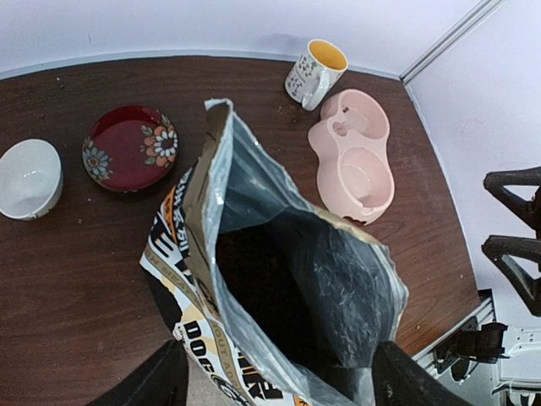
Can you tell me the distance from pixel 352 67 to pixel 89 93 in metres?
0.646

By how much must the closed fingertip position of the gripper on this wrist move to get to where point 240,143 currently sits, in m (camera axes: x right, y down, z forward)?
(-0.019, -0.085, 0.037)

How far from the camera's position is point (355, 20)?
1.796 ft

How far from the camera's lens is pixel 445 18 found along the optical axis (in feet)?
1.814

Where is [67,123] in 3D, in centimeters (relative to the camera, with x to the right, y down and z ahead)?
(-36.0, -14.9, 37.8)

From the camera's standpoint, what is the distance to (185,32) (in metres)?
0.479

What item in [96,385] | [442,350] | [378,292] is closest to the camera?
[378,292]

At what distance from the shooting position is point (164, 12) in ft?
1.358

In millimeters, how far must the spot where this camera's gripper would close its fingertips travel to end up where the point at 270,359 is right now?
31

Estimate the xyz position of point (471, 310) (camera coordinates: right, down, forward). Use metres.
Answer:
(0.509, 0.261, 0.600)

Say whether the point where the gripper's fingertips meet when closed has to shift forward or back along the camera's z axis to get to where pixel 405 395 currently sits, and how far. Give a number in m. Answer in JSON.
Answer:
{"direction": "back", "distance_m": 0.033}

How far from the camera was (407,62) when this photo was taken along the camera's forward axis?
0.731 metres

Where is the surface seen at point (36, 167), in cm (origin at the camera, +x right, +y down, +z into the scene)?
(-36.0, -6.5, 31.6)

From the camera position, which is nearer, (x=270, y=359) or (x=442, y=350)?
(x=270, y=359)

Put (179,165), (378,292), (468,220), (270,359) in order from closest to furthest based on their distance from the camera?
(270,359) < (378,292) < (179,165) < (468,220)

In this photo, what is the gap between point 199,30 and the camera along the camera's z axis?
1.590 feet

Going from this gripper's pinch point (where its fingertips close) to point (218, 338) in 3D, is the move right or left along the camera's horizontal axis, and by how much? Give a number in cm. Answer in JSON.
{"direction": "left", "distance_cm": 5.1}

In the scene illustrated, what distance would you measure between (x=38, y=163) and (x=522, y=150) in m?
0.993

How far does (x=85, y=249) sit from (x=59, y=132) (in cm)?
21.0

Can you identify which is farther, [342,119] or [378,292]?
[342,119]

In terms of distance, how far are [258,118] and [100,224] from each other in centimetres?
33.6

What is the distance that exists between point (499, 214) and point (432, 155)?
25.2cm

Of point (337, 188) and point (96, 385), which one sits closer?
point (96, 385)

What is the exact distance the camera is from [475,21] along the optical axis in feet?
1.746

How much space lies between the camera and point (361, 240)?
0.464ft

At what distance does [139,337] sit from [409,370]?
1.247 ft

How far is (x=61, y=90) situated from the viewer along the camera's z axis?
0.387m
